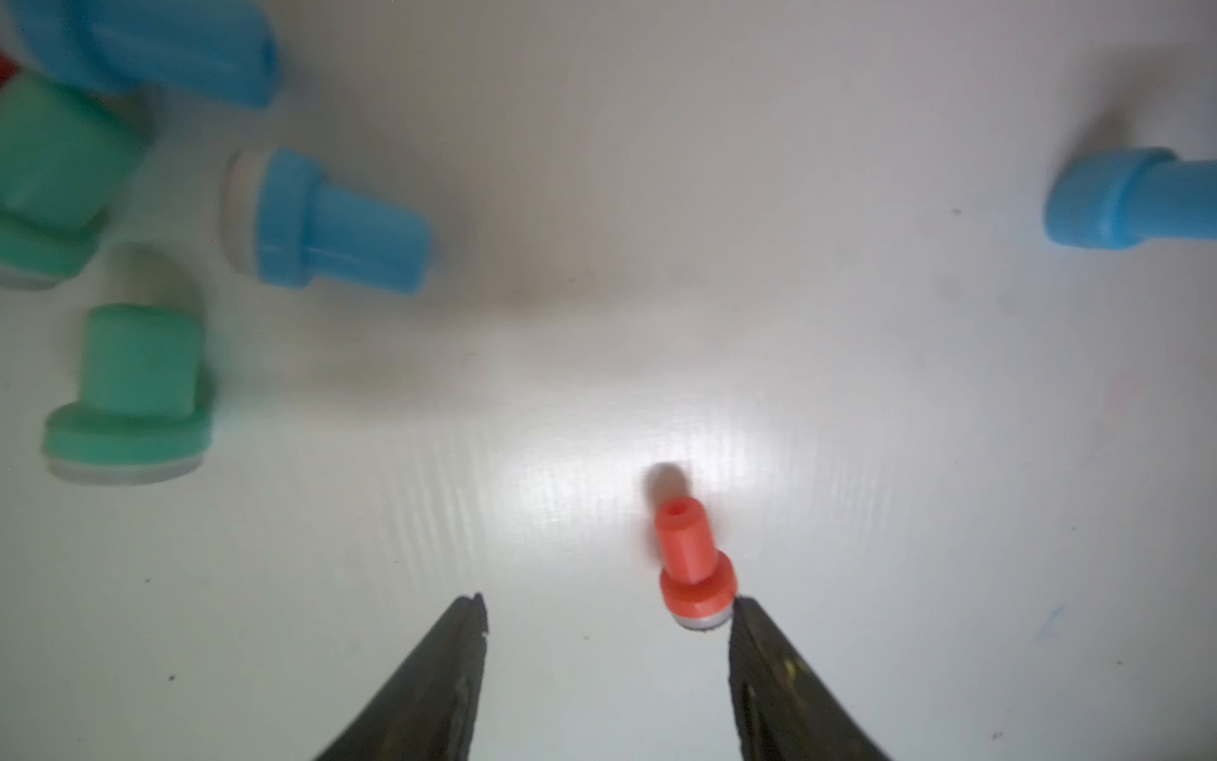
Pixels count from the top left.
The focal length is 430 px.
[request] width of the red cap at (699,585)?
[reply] About 2.2 cm across.
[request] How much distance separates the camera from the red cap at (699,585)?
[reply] Estimated at 14.2 cm.
